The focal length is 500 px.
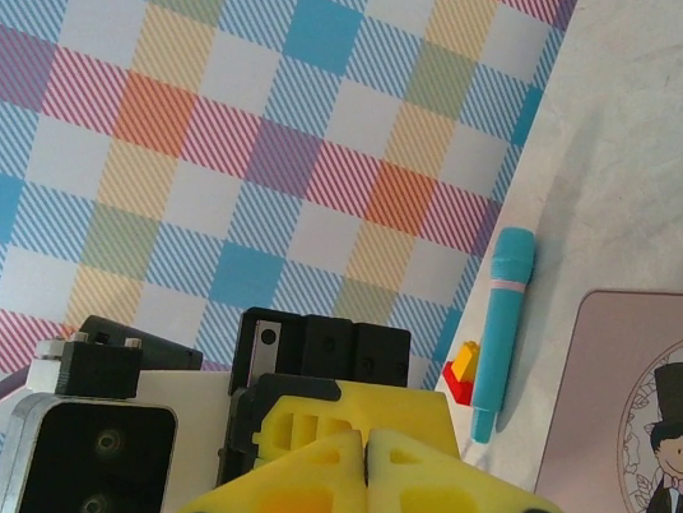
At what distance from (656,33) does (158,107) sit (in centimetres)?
57.3

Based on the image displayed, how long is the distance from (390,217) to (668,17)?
393mm

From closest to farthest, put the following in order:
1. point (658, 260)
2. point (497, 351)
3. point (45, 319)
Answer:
point (658, 260), point (497, 351), point (45, 319)

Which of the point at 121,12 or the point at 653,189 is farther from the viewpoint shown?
the point at 121,12

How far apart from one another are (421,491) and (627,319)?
0.874 ft

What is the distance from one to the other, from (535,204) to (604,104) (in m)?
0.129

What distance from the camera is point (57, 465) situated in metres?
0.142

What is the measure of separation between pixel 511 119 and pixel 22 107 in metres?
0.658

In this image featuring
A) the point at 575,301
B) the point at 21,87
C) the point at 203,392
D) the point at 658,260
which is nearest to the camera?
the point at 203,392

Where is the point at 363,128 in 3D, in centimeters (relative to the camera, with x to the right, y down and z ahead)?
(3.2, -17.9, 70.4)

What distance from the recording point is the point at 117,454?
0.502 ft

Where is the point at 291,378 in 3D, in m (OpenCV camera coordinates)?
(-0.015, 0.037, 0.151)

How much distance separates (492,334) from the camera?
0.533 meters

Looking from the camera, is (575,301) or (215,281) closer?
(575,301)

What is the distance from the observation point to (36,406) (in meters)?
0.145

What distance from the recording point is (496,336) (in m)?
0.531

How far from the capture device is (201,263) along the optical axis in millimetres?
700

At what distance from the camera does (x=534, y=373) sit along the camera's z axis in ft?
1.616

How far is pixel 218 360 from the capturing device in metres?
0.724

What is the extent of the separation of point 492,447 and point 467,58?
520mm

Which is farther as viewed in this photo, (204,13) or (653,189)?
(204,13)

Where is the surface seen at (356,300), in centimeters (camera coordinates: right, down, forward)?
(2.2, 6.5, 73.9)

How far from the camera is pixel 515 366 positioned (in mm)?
527
